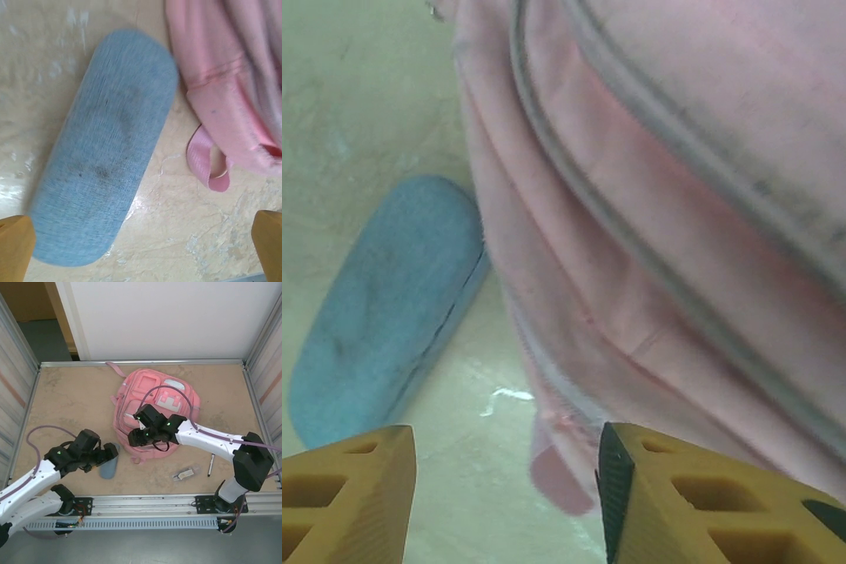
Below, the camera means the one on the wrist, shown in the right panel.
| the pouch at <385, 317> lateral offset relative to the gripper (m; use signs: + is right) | -0.064 |
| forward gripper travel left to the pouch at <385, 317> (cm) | 12.8 |
